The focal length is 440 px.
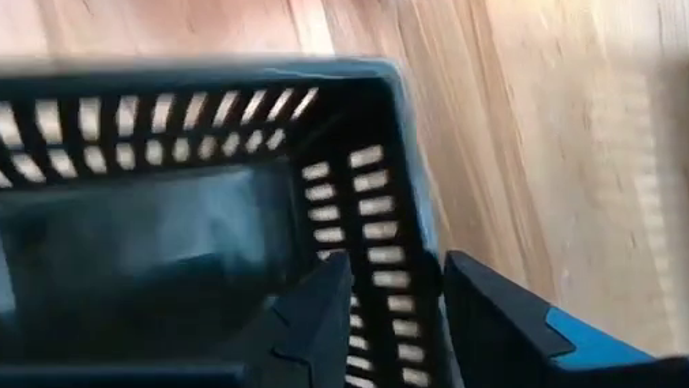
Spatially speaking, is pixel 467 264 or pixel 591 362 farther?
pixel 467 264

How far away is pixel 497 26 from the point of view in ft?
0.493

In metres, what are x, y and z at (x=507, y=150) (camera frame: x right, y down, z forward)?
(0.056, -0.015, 0.150)

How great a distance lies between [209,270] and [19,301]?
60 millimetres

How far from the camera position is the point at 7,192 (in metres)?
0.144

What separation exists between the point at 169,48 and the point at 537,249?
14.4 cm

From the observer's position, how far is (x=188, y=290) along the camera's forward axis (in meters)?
0.152

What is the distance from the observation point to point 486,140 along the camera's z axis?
0.493 feet

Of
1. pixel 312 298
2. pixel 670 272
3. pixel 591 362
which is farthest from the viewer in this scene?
pixel 670 272

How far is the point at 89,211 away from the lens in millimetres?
149

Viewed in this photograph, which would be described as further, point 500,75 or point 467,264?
point 500,75

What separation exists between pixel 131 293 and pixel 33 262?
32 millimetres

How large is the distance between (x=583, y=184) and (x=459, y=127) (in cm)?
4.7

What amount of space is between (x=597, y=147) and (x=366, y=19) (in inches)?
3.56

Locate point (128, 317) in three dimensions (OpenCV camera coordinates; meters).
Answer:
(-0.072, 0.042, 0.150)

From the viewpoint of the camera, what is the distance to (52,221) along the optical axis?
14.7 centimetres

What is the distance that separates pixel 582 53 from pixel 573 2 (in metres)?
0.018

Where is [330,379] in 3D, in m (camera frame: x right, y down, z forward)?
(-0.002, 0.030, 0.073)

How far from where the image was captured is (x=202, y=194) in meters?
0.154

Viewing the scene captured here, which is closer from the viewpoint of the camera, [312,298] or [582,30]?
[312,298]

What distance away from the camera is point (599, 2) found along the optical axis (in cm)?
14.9

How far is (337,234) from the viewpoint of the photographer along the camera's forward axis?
0.144 m

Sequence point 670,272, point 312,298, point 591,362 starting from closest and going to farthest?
point 591,362 < point 312,298 < point 670,272
